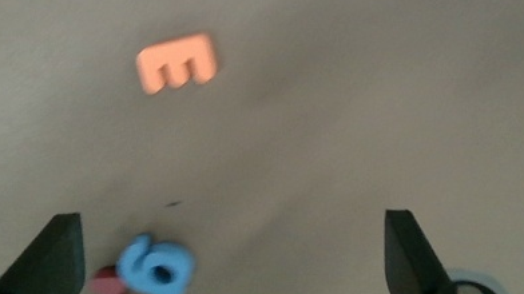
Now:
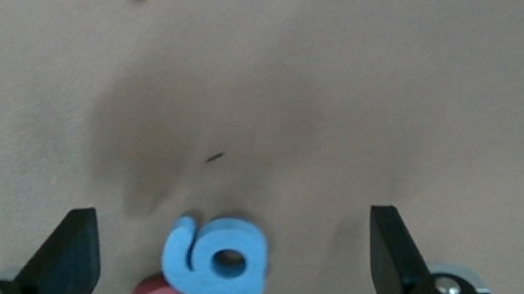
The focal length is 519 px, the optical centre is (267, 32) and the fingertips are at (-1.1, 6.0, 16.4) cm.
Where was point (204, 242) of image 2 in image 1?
[149, 257]
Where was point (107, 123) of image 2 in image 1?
[101, 173]
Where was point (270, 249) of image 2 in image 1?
[196, 269]
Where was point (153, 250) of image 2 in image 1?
[114, 251]
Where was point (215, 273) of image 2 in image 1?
[152, 279]
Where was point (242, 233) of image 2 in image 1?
[179, 257]
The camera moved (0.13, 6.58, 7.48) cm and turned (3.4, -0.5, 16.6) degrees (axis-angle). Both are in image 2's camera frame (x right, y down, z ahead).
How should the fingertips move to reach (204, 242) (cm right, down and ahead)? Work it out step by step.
Match in image 1: (149, 257)
Lens distortion: small
Without the rotation = (149, 257) rotated by (-3.4, 0.5, -16.6) degrees = (226, 319)
Shift in y = 319 - 242 = 77 px
Pixels from centre = 319 - 32 = 287 px
Depth = (focal length * move down - pixels from centre * move ahead) / shift = (519 * 6.58 - 287 * 7.48) / 77 = (3415.02 - 2146.76) / 77 = 1268.26 / 77 = 16.5 cm
Right of the camera = (x - centre x) * depth / focal length = (204 - 267) * 16.5 / 519 = -2.0 cm
Down from the camera = (y - centre y) * depth / focal length = (242 - 32) * 16.5 / 519 = 6.7 cm
Offset = (right, down, depth) - fingertips = (-2.0, 6.7, 16.5) - (-1.1, 6.0, 16.4) = (-0.9, 0.7, 0.1) cm
If I closed now, would that point be between the fingertips? yes
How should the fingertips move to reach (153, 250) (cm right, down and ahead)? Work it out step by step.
Match in image 1: (114, 251)
Lens distortion: small
Without the rotation = (114, 251) rotated by (-3.4, 0.5, -16.6) degrees = (190, 323)
Shift in y = 323 - 250 = 73 px
Pixels from centre = 323 - 32 = 291 px
Depth = (focal length * move down - pixels from centre * move ahead) / shift = (519 * 6.58 - 291 * 7.48) / 73 = (3415.02 - 2176.68) / 73 = 1238.34 / 73 = 17.0 cm
Right of the camera = (x - centre x) * depth / focal length = (153 - 267) * 17.0 / 519 = -3.7 cm
Down from the camera = (y - centre y) * depth / focal length = (250 - 32) * 17.0 / 519 = 7.1 cm
Offset = (right, down, depth) - fingertips = (-3.7, 7.1, 17.0) - (-1.1, 6.0, 16.4) = (-2.6, 1.1, 0.6) cm
If I closed now, would that point be between the fingertips? maybe
